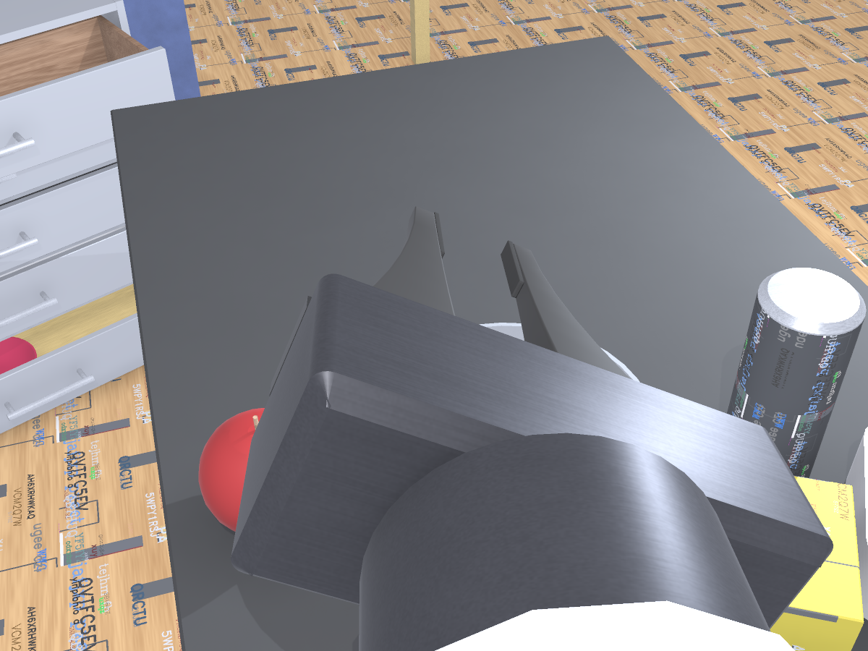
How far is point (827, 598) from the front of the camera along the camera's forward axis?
0.476 metres

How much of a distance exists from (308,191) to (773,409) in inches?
17.44

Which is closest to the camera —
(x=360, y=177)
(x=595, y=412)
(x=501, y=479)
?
(x=501, y=479)

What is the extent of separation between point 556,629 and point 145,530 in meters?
1.410

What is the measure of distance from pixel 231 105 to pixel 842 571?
26.98 inches

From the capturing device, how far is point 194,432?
62.7cm

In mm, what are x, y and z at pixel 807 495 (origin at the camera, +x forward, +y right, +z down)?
(523, 194, 89)

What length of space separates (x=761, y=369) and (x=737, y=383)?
0.030m

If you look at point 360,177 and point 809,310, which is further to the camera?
point 360,177

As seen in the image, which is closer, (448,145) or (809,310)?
(809,310)

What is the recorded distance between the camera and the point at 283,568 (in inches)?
6.57

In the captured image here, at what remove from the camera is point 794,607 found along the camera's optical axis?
473mm

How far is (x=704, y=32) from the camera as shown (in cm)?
266.6

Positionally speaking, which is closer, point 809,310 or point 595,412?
point 595,412

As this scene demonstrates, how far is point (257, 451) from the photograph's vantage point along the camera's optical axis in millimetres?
183

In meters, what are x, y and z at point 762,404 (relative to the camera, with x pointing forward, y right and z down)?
(0.536, 0.175, 0.042)

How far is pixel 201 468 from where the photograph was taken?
1.775 feet

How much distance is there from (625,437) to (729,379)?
509 mm

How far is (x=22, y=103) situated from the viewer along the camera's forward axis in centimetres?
124.7

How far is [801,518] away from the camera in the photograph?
0.581 feet

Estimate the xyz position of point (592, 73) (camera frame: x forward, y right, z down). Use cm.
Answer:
(99.1, 15.6, -24.8)

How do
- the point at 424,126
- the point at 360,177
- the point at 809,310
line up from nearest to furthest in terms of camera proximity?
the point at 809,310, the point at 360,177, the point at 424,126

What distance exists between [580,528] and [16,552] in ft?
4.718
